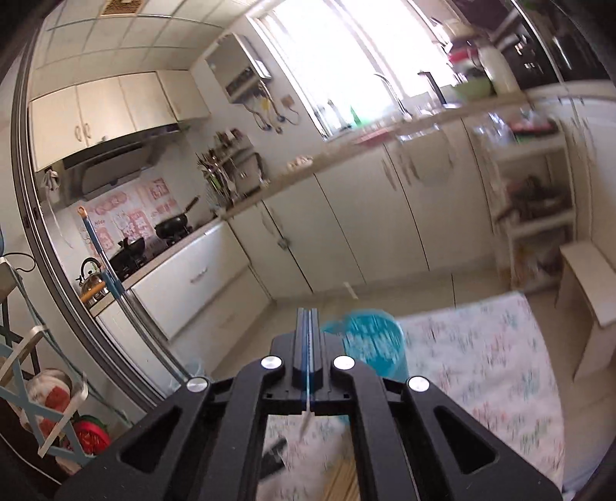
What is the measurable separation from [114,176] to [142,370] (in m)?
1.332

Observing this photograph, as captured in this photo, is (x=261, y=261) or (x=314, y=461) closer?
(x=314, y=461)

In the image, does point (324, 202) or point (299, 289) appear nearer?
point (324, 202)

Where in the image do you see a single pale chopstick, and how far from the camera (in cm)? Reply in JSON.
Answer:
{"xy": [306, 420], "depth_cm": 33.5}

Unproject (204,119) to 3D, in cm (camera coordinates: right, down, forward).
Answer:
(-89.6, -119.9, 164.6)

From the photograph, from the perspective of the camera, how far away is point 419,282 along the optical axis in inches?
45.65

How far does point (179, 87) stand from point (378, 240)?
79.02 inches

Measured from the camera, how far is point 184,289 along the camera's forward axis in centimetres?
113.7

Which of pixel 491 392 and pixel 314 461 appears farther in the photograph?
pixel 314 461

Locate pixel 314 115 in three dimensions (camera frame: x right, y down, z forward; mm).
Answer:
(44, -992, 1428)

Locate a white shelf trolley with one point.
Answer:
[535,185]

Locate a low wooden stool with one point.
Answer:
(589, 285)

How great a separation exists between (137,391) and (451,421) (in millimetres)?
1335

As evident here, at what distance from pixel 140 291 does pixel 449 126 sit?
5.087 feet

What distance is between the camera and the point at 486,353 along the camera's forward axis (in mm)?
269

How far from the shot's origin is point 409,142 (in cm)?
72.2

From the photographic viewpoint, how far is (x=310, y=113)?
4.617 feet

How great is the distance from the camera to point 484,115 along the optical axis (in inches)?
23.96

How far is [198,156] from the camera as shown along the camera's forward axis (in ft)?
5.879

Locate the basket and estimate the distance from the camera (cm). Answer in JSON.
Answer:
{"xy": [370, 343], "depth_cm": 29.4}

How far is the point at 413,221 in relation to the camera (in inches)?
39.36
